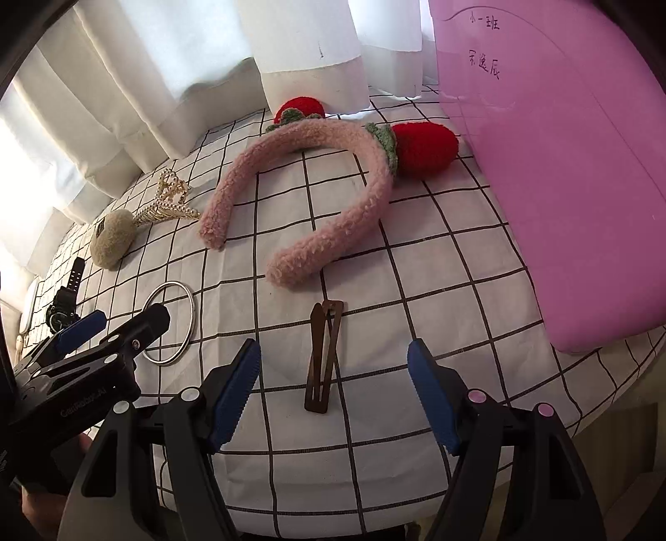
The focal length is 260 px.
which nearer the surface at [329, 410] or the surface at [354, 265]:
The surface at [329, 410]
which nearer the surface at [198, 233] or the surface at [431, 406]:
The surface at [431, 406]
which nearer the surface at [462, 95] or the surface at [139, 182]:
The surface at [462, 95]
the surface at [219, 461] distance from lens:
12.2 cm
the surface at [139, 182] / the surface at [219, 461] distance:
41.0 cm
